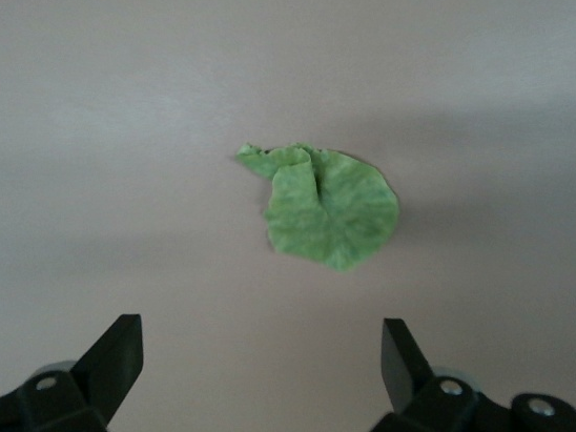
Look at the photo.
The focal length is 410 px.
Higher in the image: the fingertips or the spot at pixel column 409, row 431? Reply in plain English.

The fingertips are higher in the image.

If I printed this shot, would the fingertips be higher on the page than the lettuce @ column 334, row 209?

No.

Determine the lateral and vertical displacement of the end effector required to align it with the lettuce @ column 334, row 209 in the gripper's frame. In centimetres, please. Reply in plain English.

Aiming the tool tip at the lettuce @ column 334, row 209 without moving forward requires 5.0 centimeters right and 2.4 centimeters up.

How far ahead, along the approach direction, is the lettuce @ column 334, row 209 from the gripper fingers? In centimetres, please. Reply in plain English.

Only counting the approach direction, the lettuce @ column 334, row 209 is forward of the fingertip plane by 18.9 centimeters.

